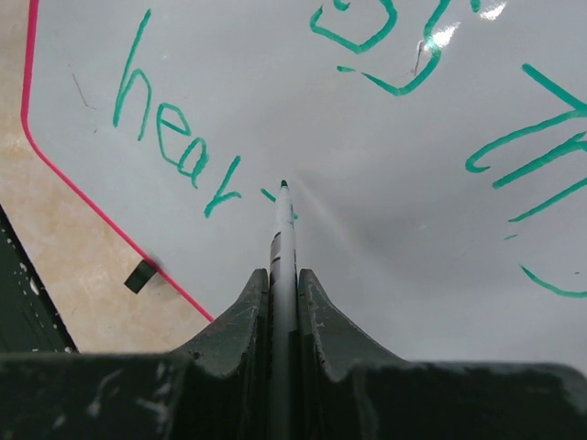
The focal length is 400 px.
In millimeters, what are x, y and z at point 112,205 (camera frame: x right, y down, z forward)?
(-129, -10, 283)

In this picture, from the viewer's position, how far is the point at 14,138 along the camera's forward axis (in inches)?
12.74

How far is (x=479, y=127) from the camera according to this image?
14.1 centimetres

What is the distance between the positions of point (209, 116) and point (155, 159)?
0.185 ft

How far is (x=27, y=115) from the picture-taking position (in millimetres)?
279

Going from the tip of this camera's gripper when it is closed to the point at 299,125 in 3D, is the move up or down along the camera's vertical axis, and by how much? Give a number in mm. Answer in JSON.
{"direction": "up", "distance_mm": 64}

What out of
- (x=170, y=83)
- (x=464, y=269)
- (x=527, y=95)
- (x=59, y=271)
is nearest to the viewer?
(x=527, y=95)

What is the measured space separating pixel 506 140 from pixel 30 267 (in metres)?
0.349

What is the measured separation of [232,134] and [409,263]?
0.107 meters

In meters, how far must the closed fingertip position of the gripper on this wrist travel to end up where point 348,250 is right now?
0.059

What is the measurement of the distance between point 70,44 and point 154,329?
8.42 inches

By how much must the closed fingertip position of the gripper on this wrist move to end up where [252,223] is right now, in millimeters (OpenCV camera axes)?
(-21, -20, 75)

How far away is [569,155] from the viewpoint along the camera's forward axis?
13.2 centimetres

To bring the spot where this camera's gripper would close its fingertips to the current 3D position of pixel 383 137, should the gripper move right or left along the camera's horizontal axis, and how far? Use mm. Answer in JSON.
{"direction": "right", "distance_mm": 39}

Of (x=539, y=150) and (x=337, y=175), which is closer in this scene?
(x=539, y=150)

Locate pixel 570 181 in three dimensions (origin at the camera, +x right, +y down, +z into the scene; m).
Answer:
(0.096, -0.014, 0.135)

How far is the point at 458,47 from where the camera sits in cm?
13.3

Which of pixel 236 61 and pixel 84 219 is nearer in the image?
pixel 236 61

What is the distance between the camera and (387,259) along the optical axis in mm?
191

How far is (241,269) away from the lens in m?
0.250

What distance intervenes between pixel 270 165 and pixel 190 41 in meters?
0.068

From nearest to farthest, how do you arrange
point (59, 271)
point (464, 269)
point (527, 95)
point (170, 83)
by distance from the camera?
1. point (527, 95)
2. point (464, 269)
3. point (170, 83)
4. point (59, 271)

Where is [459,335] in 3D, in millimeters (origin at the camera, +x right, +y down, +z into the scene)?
(81, 56, 192)

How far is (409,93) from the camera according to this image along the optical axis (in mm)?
148

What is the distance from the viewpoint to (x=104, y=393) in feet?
0.103

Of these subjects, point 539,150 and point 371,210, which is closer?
point 539,150

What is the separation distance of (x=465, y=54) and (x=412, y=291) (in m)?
0.108
